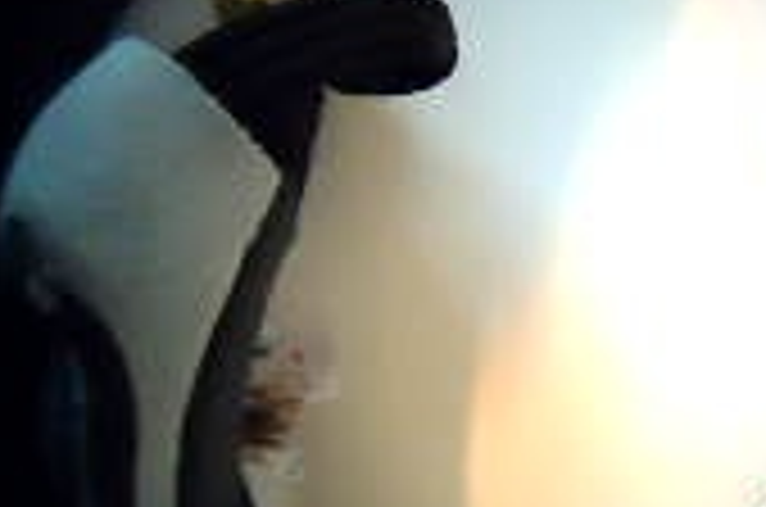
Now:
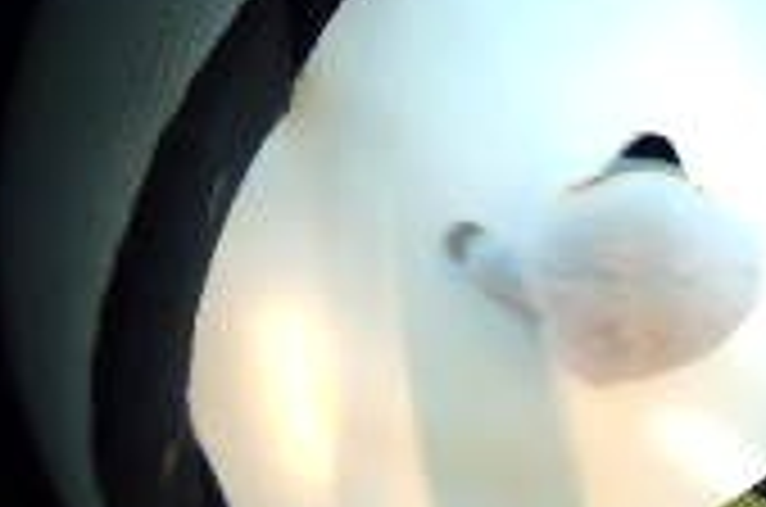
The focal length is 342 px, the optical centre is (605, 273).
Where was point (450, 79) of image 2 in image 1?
out of view
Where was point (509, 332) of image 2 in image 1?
out of view
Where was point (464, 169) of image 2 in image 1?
out of view
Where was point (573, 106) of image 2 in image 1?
out of view
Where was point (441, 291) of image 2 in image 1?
out of view
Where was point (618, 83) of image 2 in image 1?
out of view
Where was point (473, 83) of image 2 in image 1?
out of view
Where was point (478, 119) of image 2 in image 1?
out of view
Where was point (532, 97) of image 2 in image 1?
out of view
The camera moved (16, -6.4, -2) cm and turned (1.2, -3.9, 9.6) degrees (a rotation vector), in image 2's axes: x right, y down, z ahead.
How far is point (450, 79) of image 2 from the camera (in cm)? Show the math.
Match in image 1: out of view, so can't triangulate
Depth by eye: about 14.0 cm
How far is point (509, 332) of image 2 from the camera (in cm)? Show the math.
Match in image 1: out of view, so can't triangulate
Depth by eye: about 17.0 cm
